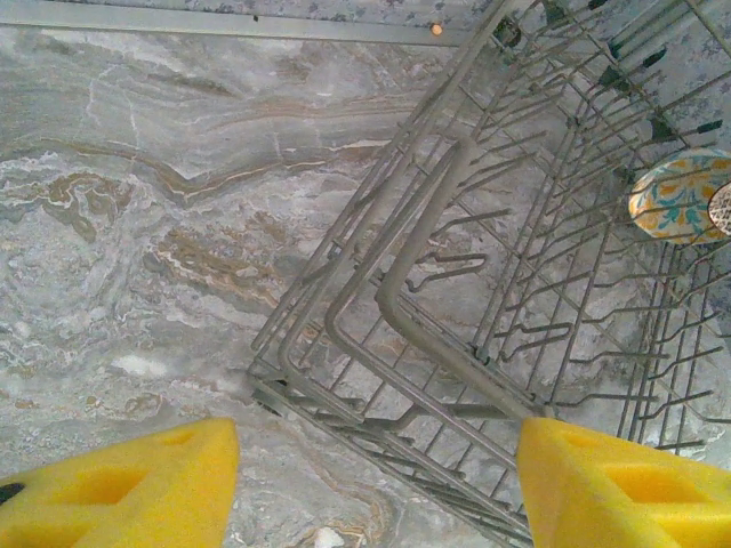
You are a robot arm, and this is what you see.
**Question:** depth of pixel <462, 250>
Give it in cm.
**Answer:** 43.4 centimeters

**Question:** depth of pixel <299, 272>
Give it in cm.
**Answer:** 35.7 centimeters

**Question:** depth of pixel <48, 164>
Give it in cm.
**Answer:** 29.9 centimeters

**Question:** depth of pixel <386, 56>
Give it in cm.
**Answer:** 45.4 centimeters

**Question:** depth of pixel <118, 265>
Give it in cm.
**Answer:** 30.3 centimeters

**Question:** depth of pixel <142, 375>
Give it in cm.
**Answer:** 29.3 centimeters

